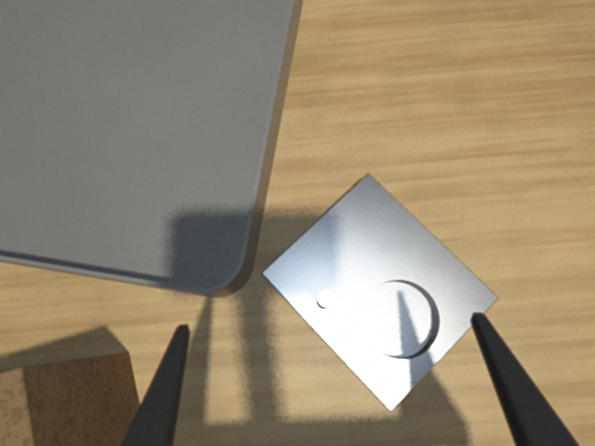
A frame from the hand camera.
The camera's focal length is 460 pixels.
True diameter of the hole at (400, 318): 32 mm
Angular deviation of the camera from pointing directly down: 13 degrees
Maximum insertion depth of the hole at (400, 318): 11 mm
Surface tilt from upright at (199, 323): 90 degrees
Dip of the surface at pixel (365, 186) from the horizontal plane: 0 degrees
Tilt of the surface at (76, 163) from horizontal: 0 degrees
